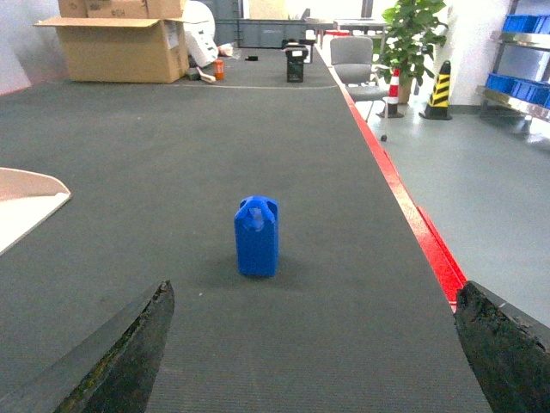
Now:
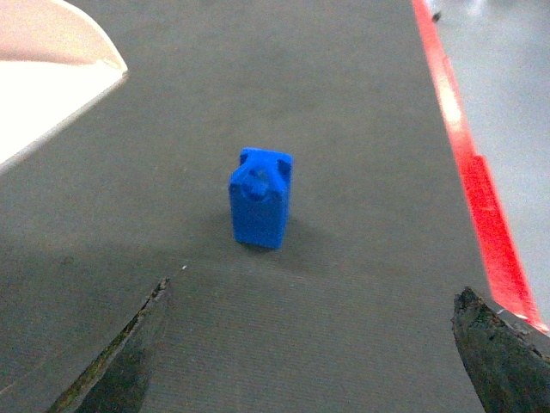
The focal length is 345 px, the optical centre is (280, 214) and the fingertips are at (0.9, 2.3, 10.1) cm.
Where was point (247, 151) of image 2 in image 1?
[245, 198]
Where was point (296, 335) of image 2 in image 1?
[295, 330]
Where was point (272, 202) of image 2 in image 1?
[267, 230]
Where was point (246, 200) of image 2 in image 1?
[247, 231]
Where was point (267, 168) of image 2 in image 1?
[261, 205]
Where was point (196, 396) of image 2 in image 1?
[219, 379]
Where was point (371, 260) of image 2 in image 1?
[347, 276]
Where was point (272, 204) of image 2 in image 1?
[267, 232]
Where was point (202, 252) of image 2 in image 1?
[213, 283]
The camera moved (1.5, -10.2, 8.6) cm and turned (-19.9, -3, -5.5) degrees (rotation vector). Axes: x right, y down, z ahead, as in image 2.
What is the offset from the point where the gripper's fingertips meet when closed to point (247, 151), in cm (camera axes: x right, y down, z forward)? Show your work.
Same point in image 1: (245, 198)
Lens distortion: small
With the camera's turn undone = (245, 198) rotated by (19.9, 3, 5.5) degrees = (269, 68)
Parallax in y = 68 - 151 = -83 px
Pixels from centre = 68 - 214 = -146 px
Depth = (focal length * move down - pixels from centre * move ahead) / parallax = (345 * (-10.2) - (-146) * 8.6) / (-83) = (-3519 - (-1255.6)) / (-83) = -2263.4 / (-83) = 27.3 cm
Right of the camera = (x - centre x) * depth / focal length = (247 - 280) * 27.3 / 345 = -2.6 cm
Down from the camera = (y - centre y) * depth / focal length = (151 - 214) * 27.3 / 345 = -5.0 cm
From the fingertips = (right, down, depth) - fingertips = (-2.6, -5.0, 27.3) - (0.9, 2.3, 10.1) = (-3.5, -7.3, 17.2) cm
Between the fingers? no
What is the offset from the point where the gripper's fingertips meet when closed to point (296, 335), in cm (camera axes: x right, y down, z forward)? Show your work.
Same point in image 1: (295, 330)
Lens distortion: small
With the camera's turn undone = (295, 330) rotated by (19.9, 3, 5.5) degrees = (307, 208)
Parallax in y = 208 - 335 = -127 px
Pixels from centre = 208 - 214 = -6 px
Depth = (focal length * move down - pixels from centre * move ahead) / parallax = (345 * (-10.2) - (-6) * 8.6) / (-127) = (-3519 - (-51.6)) / (-127) = -3467.4 / (-127) = 27.3 cm
Right of the camera = (x - centre x) * depth / focal length = (296 - 280) * 27.3 / 345 = 1.3 cm
Down from the camera = (y - centre y) * depth / focal length = (335 - 214) * 27.3 / 345 = 9.6 cm
From the fingertips = (right, down, depth) - fingertips = (1.3, 9.6, 27.3) - (0.9, 2.3, 10.1) = (0.4, 7.3, 17.2) cm
Between the fingers? no
